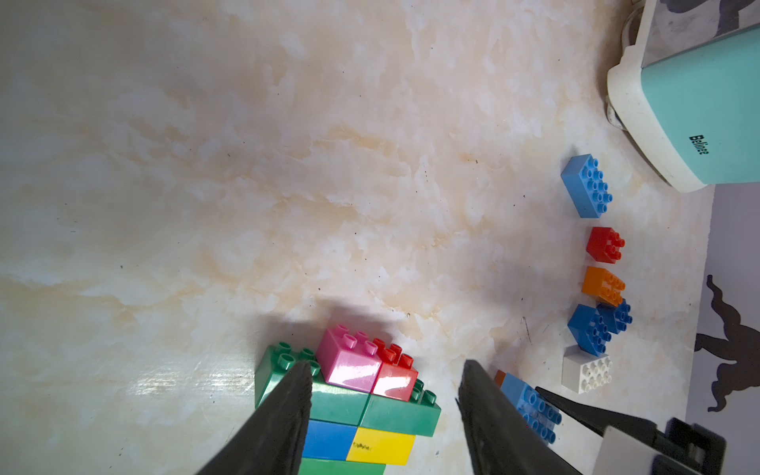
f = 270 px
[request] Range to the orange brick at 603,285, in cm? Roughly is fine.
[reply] 31
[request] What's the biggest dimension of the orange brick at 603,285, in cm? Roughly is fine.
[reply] 5
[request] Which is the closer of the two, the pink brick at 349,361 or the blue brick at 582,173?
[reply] pink brick
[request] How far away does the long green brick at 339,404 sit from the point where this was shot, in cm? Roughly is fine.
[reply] 16
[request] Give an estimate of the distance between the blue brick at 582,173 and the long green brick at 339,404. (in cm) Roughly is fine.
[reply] 31
